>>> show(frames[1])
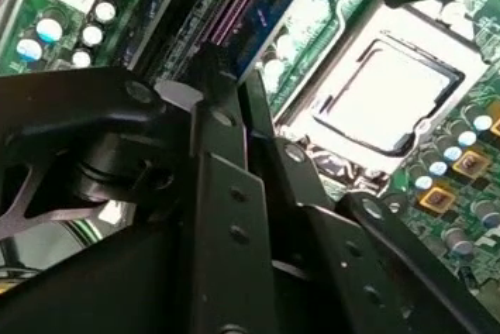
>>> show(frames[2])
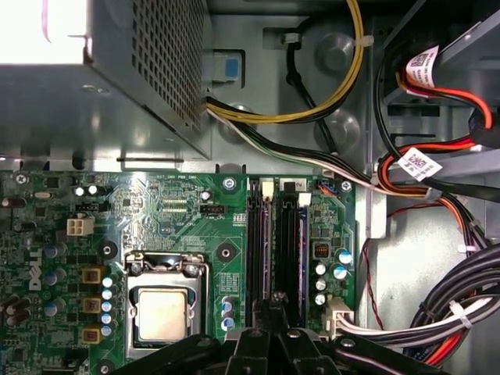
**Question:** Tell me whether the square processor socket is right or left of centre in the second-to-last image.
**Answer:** Right

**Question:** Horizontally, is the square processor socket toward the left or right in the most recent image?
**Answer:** Left

